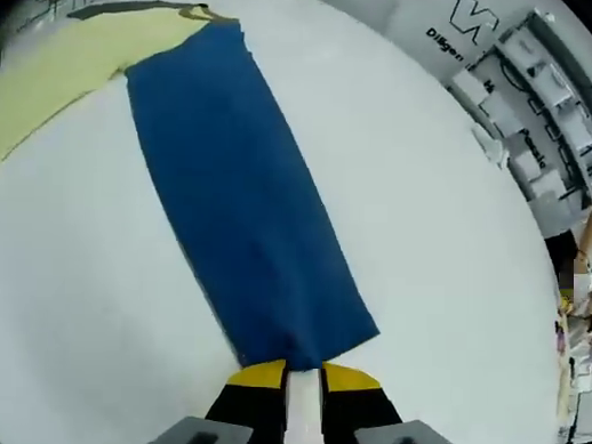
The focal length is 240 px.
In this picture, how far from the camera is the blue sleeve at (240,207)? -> The blue sleeve at (240,207) appears at a camera distance of 5.6 inches.
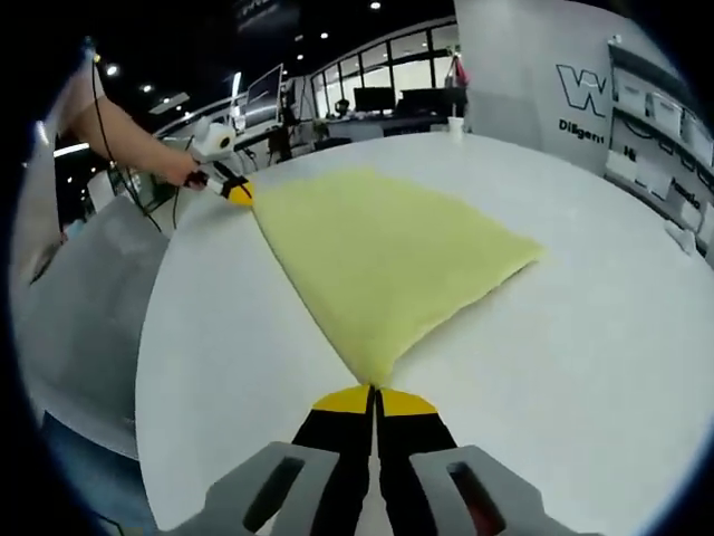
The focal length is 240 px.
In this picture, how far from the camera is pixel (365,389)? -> Pixel (365,389) appears at a camera distance of 3.9 inches.
